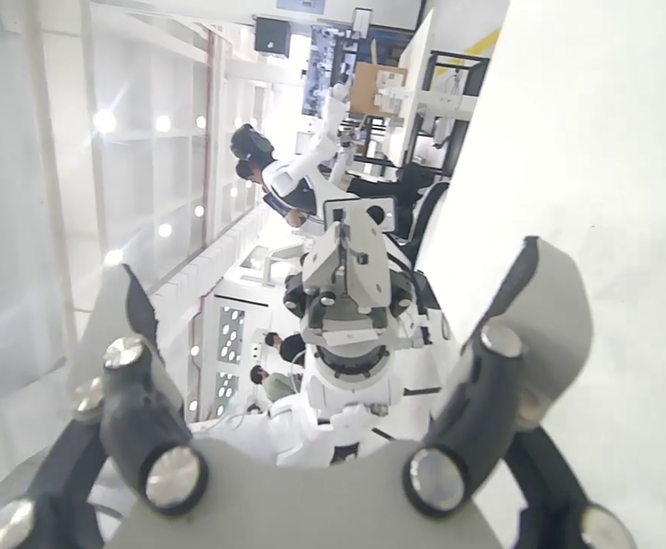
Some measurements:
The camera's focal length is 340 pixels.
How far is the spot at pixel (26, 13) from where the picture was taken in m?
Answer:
2.46
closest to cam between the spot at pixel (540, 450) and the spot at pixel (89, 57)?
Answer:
spot at pixel (540, 450)
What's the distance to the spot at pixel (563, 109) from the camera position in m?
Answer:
0.27
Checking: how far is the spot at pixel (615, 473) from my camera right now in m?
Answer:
0.20
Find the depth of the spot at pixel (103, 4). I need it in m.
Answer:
2.85
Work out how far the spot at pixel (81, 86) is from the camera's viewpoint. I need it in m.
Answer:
2.76
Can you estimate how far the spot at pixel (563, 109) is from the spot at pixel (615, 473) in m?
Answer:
0.27
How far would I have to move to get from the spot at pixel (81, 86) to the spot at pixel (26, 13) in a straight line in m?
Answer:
0.58
